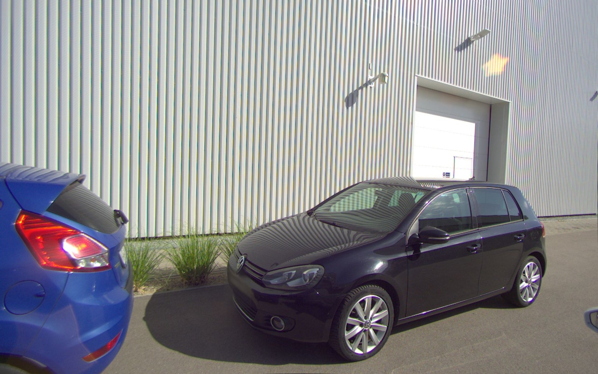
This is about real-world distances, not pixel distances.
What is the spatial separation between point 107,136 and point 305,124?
411cm

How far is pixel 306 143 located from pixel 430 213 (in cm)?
358

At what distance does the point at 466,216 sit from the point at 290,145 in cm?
459

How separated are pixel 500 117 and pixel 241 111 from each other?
33.7 ft

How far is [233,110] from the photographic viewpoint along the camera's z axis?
6534 mm

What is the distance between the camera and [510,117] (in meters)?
11.8

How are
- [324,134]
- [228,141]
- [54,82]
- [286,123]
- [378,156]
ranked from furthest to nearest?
[378,156] → [324,134] → [286,123] → [228,141] → [54,82]

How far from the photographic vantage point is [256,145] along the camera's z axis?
683 cm

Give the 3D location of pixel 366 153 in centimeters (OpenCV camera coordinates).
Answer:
(179, -95, 839)

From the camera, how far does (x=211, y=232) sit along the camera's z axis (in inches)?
250

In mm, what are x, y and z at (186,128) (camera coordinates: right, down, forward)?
(-2293, -1157, 6100)

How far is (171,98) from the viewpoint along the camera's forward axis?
5.95 m

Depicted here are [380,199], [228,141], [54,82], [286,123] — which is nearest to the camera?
[380,199]

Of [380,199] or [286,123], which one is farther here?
[286,123]

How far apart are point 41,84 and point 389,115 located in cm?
770

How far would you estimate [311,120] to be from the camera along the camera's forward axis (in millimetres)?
7489

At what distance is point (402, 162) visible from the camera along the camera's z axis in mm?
9033

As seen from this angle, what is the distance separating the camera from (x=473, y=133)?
38.7 feet

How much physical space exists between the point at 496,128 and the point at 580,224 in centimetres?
422

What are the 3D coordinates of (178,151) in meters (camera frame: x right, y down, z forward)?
(-2.42, -0.71, 6.07)

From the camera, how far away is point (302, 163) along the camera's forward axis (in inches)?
292

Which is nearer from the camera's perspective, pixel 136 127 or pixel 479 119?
pixel 136 127
